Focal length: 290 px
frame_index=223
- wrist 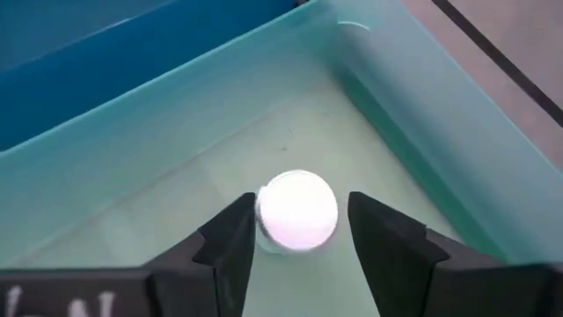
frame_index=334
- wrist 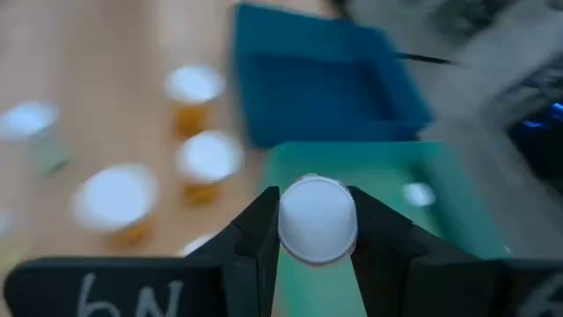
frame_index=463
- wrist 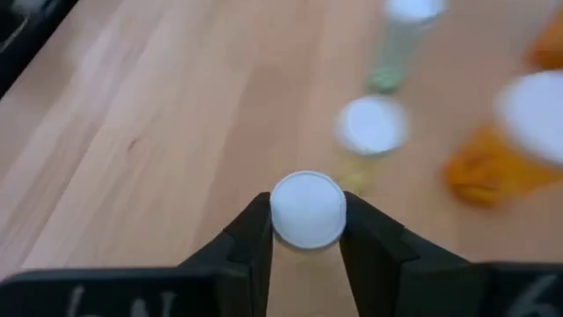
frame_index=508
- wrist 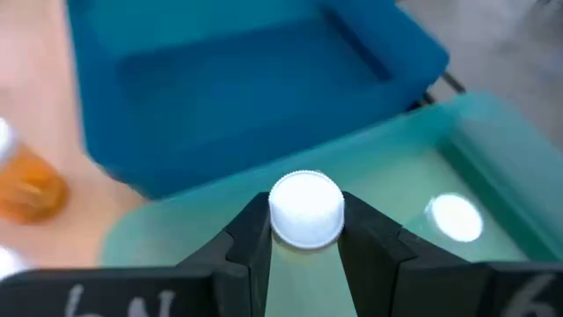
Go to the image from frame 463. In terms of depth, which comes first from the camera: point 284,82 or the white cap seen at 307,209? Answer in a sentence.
It looks like the white cap seen at 307,209 is nearer.
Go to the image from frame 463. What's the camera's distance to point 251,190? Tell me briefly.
0.167 m, roughly.
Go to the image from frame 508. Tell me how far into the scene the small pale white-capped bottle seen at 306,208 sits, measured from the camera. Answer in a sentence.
It's about 0.090 m away.
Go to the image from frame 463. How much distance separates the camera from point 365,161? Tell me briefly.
About 0.119 m.
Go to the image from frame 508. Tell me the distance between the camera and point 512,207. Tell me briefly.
Depth: 0.198 m.
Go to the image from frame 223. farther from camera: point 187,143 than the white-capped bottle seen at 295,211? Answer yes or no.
Yes
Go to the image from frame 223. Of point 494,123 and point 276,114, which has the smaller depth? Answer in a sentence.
That's point 494,123.
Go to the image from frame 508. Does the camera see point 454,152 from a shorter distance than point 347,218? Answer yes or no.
No
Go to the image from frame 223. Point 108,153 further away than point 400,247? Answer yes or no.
Yes
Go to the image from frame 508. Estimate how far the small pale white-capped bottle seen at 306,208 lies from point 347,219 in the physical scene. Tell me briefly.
0.014 m
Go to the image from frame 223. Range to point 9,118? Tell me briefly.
Estimated at 0.134 m.
